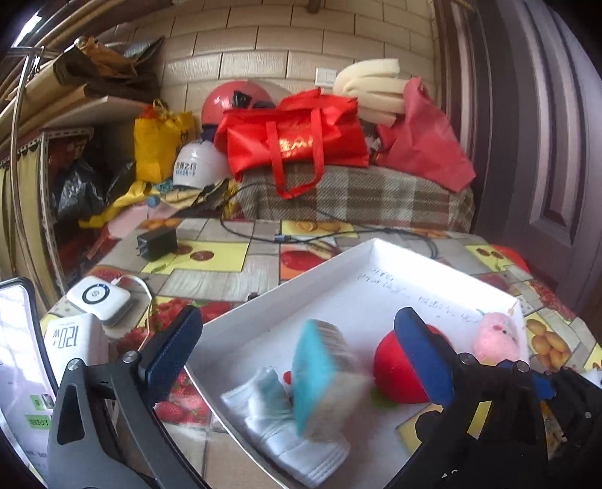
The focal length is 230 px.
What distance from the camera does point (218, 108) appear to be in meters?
0.57

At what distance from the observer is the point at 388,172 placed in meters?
0.59

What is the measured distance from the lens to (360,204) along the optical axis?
1.973 feet

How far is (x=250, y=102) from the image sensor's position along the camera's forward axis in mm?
581

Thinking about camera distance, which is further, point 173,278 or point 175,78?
point 175,78

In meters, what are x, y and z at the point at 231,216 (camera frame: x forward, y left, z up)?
(0.618, 0.183, 0.082)

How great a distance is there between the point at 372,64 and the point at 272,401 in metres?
0.76

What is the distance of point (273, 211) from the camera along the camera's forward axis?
61.2 cm

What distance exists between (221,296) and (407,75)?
1.08 metres

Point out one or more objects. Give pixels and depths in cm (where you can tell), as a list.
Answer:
- white sock (285, 436): 9.4 cm
- blurred blue sponge (323, 380)
- white tray (285, 285): 21.6 cm

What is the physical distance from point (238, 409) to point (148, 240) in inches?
11.55

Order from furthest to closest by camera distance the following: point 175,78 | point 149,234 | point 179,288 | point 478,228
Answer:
1. point 175,78
2. point 478,228
3. point 149,234
4. point 179,288

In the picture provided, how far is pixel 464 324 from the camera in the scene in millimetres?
215

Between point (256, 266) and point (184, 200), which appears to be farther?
point (184, 200)

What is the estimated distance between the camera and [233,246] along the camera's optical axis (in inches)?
15.00

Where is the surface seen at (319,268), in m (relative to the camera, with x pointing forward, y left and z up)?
(0.249, -0.023, -0.024)

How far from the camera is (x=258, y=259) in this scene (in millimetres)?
348

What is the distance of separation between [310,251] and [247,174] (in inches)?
12.16
